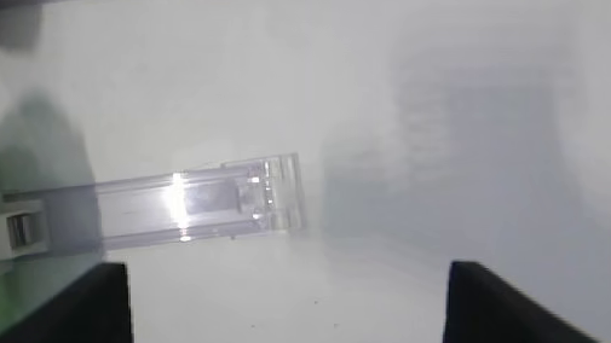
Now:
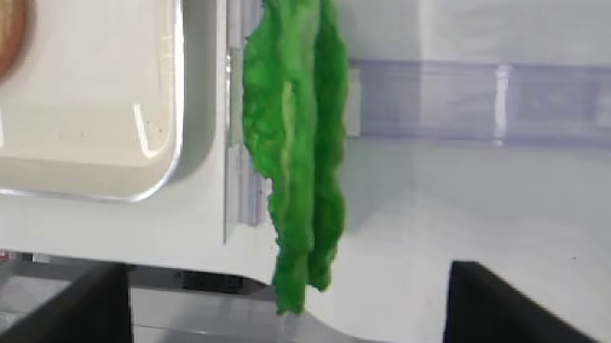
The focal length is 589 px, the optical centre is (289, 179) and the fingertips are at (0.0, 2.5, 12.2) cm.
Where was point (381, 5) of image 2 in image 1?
[54, 145]
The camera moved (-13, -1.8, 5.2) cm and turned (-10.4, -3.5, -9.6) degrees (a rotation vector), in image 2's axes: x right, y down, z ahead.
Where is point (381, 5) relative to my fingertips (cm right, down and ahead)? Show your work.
Same point in image 1: (54, 145)
Lens distortion: small
Without the rotation = (54, 145) rotated by (10.4, 3.5, 9.6) degrees = (106, 1)
Shift in x = 106 - 381 = -275 px
Pixels from centre = 106 - 289 = -183 px
Depth = (focal length · move right - pixels from centre · move ahead) / shift = (589 · (-13) - (-183) · 5.2) / (-275) = (-7657 - (-951.6)) / (-275) = -6705.4 / (-275) = 24.4 cm
Right of the camera = (x - centre x) · depth / focal length = (381 - 289) · 24.4 / 589 = 3.8 cm
Down from the camera = (y - centre y) · depth / focal length = (5 - 179) · 24.4 / 589 = -7.2 cm
From the fingertips = (right, down, depth) - fingertips = (3.8, -7.2, 24.4) - (0.0, 2.5, 12.2) = (3.8, -9.7, 12.2) cm
Would closing now pinch that exact spot? no
